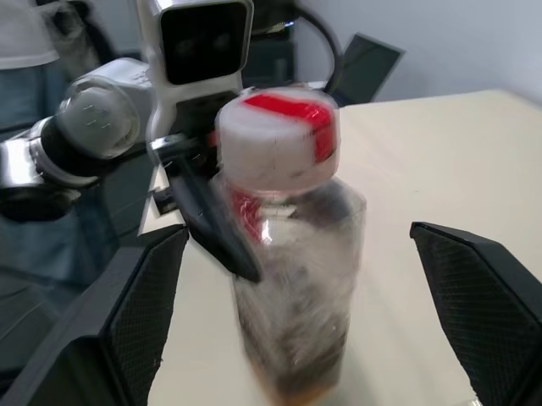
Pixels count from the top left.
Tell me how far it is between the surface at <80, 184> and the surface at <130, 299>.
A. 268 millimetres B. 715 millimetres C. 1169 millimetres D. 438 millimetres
A. 268 millimetres

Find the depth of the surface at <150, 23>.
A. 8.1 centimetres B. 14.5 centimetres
B. 14.5 centimetres

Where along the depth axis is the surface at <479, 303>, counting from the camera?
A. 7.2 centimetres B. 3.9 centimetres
A. 7.2 centimetres

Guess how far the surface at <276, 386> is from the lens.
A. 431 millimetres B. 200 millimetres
B. 200 millimetres

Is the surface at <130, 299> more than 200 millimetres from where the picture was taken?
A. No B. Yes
A. No

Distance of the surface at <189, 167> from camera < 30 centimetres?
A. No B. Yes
B. Yes

